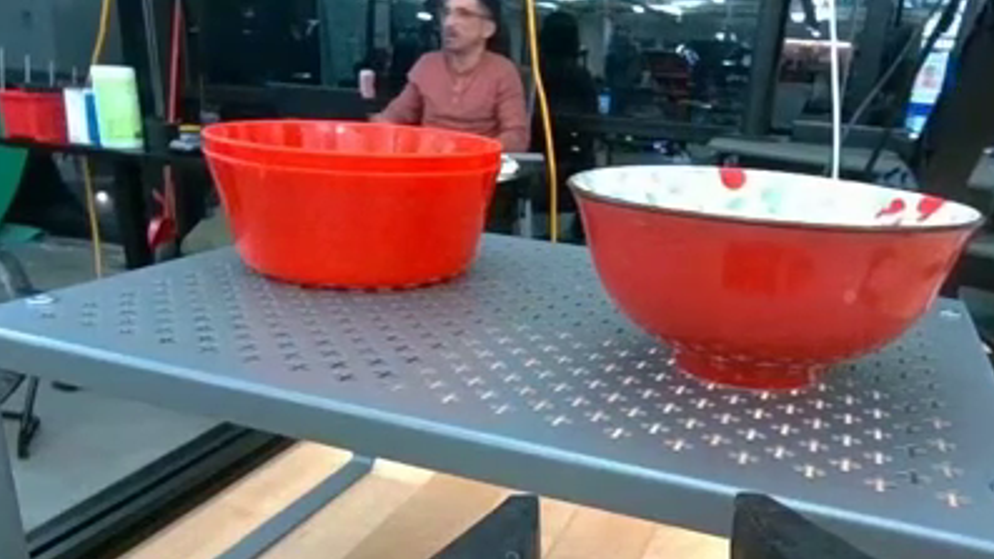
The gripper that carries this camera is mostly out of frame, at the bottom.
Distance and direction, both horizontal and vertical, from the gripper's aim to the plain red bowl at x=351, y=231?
0.094 m to the left, 0.006 m up
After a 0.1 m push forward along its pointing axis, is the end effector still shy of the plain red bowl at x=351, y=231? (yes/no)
Yes
